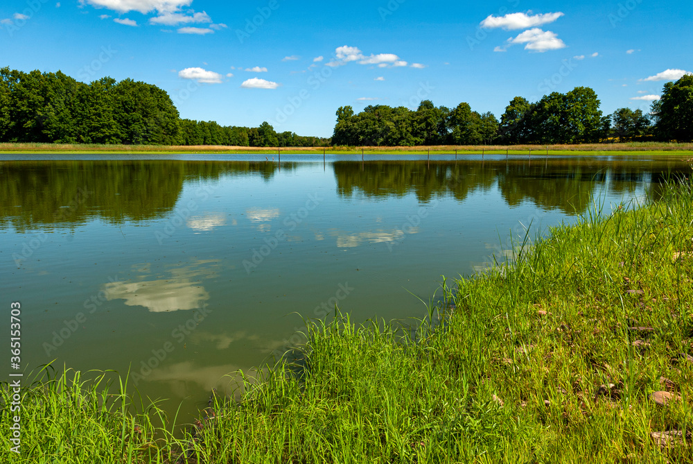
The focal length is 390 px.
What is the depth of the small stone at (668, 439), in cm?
290.6
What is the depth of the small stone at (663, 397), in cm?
332.0
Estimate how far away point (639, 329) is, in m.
4.418
